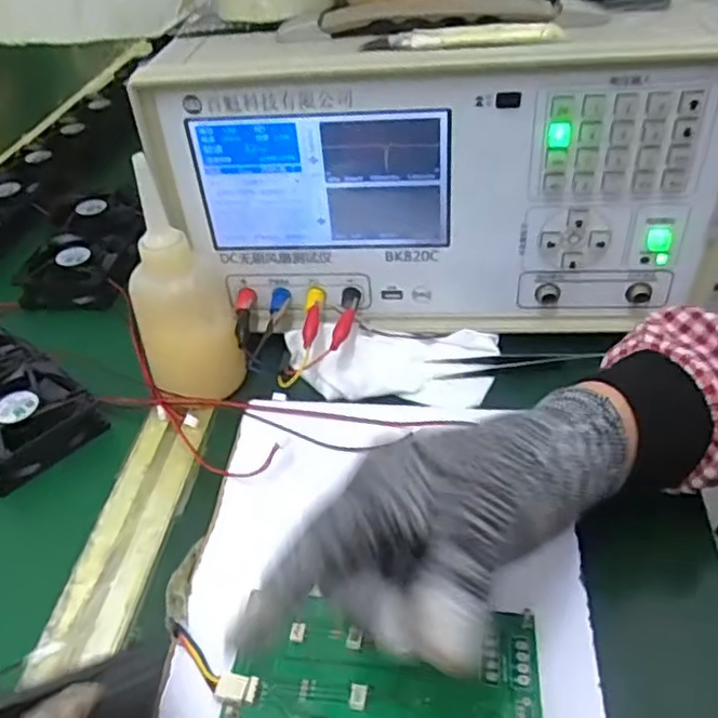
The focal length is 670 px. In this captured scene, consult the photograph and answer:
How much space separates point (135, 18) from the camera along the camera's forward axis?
560 millimetres

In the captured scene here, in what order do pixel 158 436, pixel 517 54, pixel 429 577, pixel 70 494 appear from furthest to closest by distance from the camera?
1. pixel 70 494
2. pixel 158 436
3. pixel 517 54
4. pixel 429 577

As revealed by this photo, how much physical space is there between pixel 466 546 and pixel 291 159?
273 millimetres

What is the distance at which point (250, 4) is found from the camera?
0.424 metres

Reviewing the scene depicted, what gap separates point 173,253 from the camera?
407 millimetres

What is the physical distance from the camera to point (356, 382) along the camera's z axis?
0.445 m

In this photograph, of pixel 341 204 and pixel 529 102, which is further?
pixel 341 204

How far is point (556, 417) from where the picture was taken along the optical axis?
0.281m

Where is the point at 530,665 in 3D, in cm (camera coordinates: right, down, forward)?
(7.6, 13.5, 29.7)

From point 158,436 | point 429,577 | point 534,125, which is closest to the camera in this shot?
point 429,577

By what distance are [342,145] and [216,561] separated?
24.8 centimetres

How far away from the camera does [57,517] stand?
0.514 metres

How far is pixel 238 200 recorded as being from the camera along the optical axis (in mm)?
436

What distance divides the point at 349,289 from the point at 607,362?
0.595 ft

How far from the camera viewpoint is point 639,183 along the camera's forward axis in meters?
0.397

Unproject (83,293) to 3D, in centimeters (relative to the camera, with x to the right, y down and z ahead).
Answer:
(-22.9, -5.4, 56.1)

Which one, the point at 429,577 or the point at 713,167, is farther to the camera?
the point at 713,167

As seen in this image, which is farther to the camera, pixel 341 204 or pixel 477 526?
pixel 341 204

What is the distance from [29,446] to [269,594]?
0.248 m

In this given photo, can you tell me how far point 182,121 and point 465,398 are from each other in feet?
0.808

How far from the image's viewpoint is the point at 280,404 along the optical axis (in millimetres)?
431

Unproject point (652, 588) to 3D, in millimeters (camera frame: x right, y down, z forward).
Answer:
(168, 131, 386)

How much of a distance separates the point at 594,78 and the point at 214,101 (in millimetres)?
213
